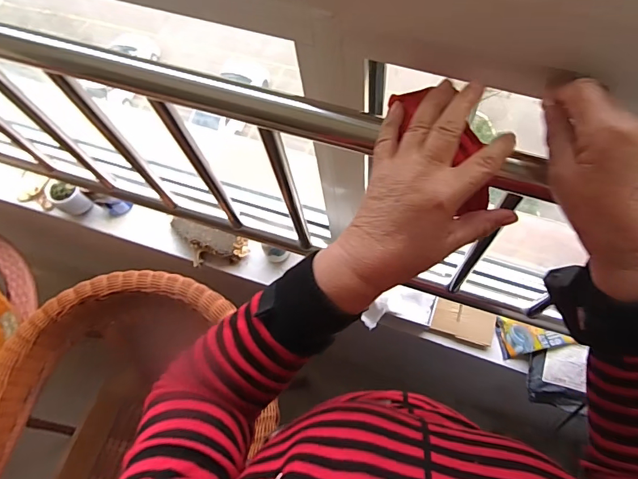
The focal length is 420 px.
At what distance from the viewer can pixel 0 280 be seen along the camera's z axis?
110.5cm

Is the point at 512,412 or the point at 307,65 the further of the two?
the point at 512,412

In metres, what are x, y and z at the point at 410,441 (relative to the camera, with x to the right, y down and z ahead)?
(0.072, 0.157, 0.323)

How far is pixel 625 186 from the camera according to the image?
0.849 feet

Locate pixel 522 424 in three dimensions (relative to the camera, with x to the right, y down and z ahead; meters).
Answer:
(0.641, 0.580, 1.273)

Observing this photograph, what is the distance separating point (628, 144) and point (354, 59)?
0.253 meters

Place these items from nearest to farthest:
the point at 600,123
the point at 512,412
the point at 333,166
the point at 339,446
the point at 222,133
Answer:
the point at 600,123
the point at 339,446
the point at 333,166
the point at 222,133
the point at 512,412

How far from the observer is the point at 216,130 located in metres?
0.935

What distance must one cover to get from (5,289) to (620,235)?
1.260 meters

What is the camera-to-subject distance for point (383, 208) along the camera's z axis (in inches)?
12.77

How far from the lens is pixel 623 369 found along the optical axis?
29.8 centimetres

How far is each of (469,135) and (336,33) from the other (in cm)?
15.5

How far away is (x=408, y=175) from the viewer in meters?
0.313

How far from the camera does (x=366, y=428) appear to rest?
32.8cm

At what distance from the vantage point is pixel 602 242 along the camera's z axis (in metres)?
0.278

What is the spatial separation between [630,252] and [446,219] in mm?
125

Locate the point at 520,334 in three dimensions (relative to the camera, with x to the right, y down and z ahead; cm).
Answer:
(38.7, 18.2, 77.8)

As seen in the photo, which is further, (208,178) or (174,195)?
(174,195)

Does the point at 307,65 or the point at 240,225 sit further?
the point at 240,225

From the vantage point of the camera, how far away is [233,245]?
35.77 inches

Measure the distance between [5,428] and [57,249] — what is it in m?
1.367

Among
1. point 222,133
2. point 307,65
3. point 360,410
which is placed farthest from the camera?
point 222,133

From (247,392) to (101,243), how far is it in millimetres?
2012
